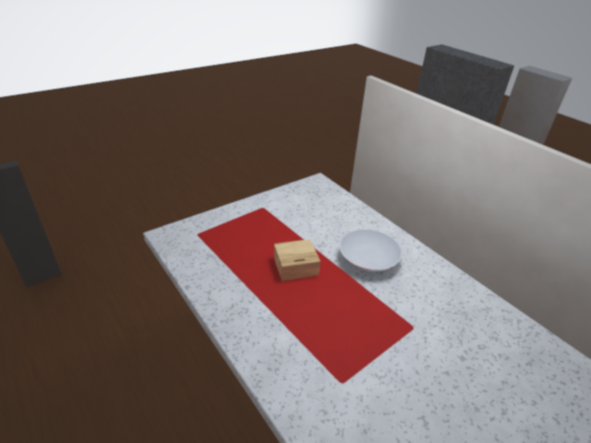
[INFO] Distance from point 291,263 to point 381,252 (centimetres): 26.0
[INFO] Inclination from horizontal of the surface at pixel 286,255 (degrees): 0
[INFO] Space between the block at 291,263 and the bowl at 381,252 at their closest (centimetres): 6.4
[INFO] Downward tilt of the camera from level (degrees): 37
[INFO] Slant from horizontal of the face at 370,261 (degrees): 0
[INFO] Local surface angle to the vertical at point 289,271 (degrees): 0
